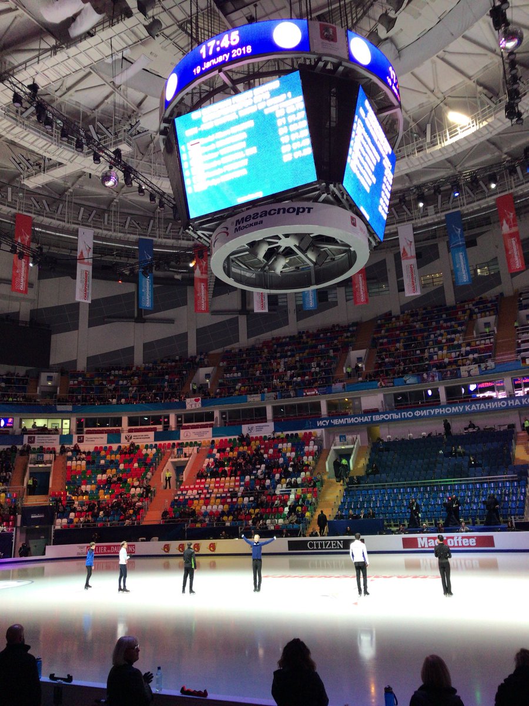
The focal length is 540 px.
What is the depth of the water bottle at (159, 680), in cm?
603.9
